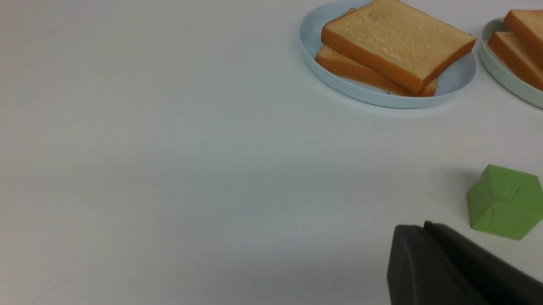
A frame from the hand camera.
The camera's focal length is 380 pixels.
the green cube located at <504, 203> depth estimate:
245 millimetres
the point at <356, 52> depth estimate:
360 millimetres
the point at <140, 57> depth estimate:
376 millimetres
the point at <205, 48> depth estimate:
398 millimetres
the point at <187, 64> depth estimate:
376 millimetres
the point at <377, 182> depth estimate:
292 millimetres
